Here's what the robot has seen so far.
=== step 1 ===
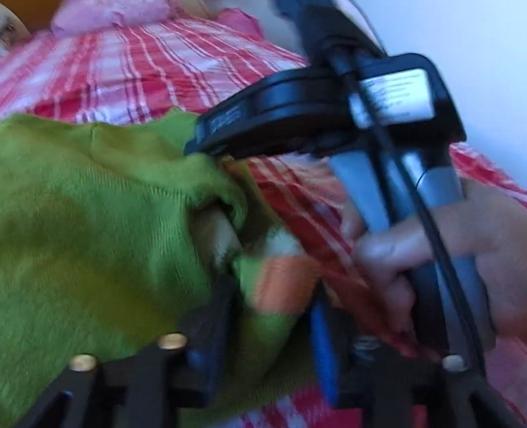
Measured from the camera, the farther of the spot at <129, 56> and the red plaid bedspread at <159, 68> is the spot at <129, 56>.
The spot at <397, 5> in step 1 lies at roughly 109 centimetres from the camera.
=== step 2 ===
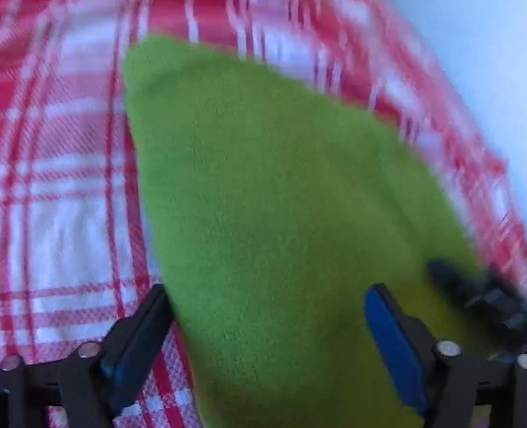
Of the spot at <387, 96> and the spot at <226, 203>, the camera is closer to the spot at <226, 203>.
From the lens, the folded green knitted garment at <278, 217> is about 12 centimetres away.
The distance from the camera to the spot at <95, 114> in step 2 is 14 centimetres.
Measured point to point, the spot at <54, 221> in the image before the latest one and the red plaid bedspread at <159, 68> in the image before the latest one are 49 centimetres apart.
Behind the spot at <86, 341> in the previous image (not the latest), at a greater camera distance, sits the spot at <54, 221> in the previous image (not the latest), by 2 centimetres.
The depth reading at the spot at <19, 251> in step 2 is 10 centimetres.
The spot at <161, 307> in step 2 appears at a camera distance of 10 centimetres.
